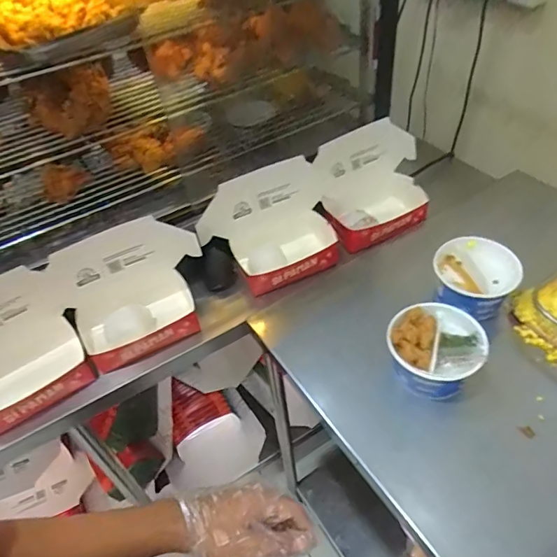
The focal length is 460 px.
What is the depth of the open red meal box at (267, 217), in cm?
85.2
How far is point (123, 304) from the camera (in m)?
0.714
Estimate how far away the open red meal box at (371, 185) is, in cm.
89.9
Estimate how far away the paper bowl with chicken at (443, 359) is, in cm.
65.8
